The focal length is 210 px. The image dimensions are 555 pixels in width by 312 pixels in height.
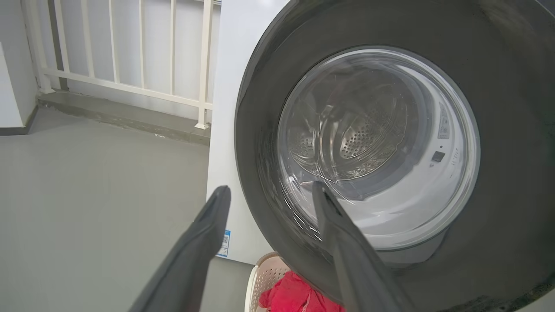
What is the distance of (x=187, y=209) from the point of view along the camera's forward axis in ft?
2.473

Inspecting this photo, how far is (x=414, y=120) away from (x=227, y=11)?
391 mm

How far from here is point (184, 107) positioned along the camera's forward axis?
1.250 meters

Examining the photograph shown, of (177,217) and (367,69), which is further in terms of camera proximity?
(177,217)

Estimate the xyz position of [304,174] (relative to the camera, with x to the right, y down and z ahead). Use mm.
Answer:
(62, 53, 477)

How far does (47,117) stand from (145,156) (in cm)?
73.9

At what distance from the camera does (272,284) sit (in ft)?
1.651

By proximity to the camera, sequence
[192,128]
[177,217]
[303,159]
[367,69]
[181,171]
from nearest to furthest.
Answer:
[367,69], [303,159], [177,217], [181,171], [192,128]

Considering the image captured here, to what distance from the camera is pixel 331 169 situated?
483 mm

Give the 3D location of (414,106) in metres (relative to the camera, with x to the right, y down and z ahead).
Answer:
(0.259, -0.084, 0.396)

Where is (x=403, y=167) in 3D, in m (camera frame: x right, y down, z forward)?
(0.269, 0.035, 0.452)

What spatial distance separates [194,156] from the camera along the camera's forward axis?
3.603 feet

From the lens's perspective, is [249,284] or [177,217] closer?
[249,284]

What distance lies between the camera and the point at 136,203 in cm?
73.9

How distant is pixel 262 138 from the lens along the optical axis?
1.342ft

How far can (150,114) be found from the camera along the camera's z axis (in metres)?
1.255

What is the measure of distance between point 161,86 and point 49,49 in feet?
2.327

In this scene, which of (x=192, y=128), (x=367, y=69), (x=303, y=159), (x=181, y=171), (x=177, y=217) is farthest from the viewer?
(x=192, y=128)

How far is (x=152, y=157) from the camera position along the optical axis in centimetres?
101.4

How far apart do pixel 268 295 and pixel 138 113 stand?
124.2 cm

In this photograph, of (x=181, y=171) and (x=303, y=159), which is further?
(x=181, y=171)

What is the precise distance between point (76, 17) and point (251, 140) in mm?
1381

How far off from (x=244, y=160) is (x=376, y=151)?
277 mm
